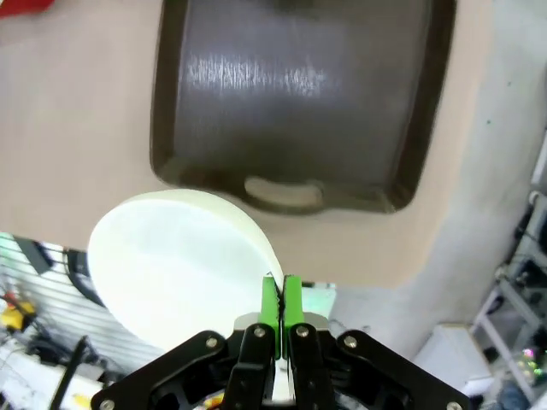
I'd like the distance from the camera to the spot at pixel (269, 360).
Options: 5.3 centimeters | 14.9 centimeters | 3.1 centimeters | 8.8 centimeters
8.8 centimeters

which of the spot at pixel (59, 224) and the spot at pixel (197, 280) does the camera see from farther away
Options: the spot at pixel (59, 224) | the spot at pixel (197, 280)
the spot at pixel (59, 224)

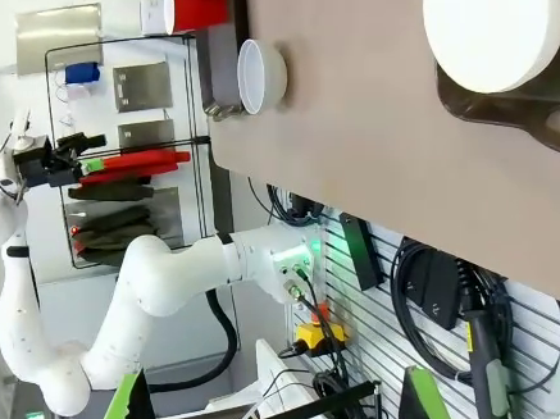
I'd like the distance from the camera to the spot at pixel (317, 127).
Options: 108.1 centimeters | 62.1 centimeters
62.1 centimeters

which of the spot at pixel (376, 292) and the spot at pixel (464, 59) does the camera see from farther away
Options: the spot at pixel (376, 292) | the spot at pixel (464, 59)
the spot at pixel (376, 292)

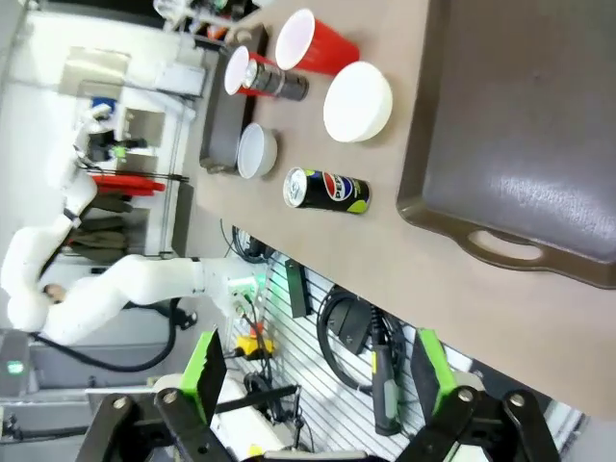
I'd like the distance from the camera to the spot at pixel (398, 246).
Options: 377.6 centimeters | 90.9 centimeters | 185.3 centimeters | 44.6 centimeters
44.6 centimeters

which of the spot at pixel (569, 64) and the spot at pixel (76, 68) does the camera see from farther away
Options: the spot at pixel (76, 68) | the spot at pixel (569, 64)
the spot at pixel (76, 68)

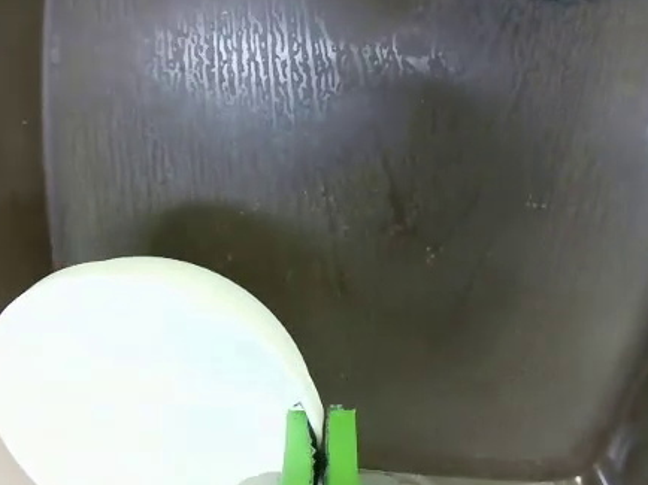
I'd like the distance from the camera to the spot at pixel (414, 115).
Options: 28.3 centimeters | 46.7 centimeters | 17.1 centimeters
17.1 centimeters

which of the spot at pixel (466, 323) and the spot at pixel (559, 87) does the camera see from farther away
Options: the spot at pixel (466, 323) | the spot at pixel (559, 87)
the spot at pixel (466, 323)

